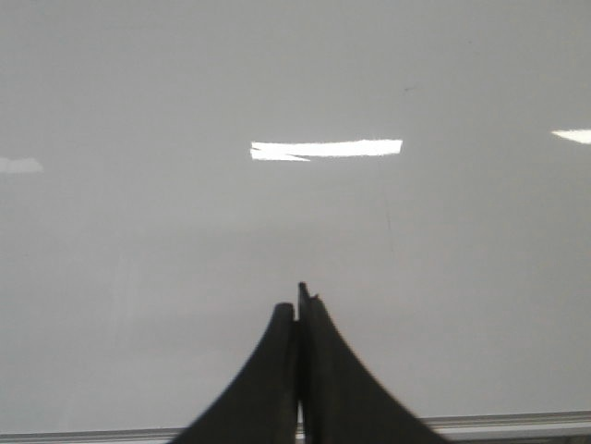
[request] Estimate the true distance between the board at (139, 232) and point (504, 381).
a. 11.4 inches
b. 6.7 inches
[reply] a
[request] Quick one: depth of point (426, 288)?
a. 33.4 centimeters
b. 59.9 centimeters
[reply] a
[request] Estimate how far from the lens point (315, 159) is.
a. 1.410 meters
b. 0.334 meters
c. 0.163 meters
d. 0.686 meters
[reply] b
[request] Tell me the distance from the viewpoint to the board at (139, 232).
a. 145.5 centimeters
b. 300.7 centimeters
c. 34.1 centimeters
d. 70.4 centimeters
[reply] c
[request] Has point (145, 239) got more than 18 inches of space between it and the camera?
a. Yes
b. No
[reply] b
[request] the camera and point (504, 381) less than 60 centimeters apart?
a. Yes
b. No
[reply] a
